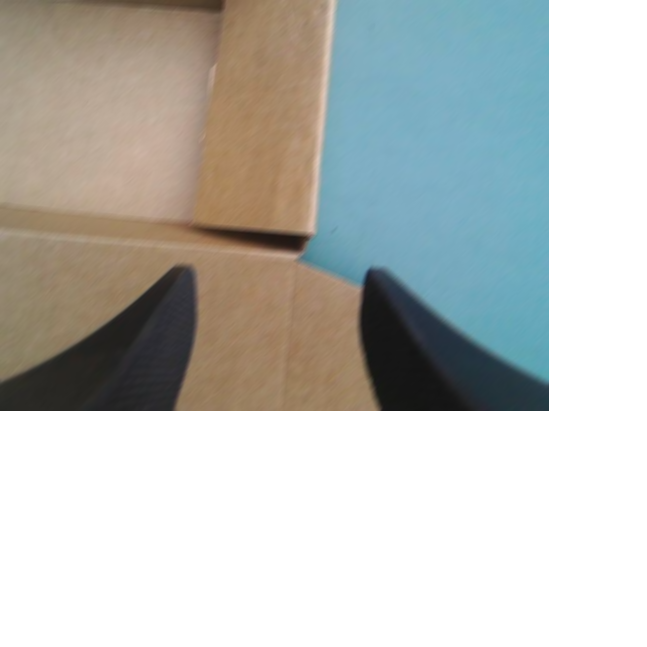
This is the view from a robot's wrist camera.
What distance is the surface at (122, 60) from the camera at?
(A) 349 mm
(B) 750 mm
A

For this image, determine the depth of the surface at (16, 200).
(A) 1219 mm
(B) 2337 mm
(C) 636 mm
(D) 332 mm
D

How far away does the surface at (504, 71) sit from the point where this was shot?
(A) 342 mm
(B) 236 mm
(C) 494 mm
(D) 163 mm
A

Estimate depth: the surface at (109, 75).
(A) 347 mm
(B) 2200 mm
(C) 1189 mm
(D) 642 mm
A

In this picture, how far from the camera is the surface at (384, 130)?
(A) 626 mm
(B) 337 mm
B

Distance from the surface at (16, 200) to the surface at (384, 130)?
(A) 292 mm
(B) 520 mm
A

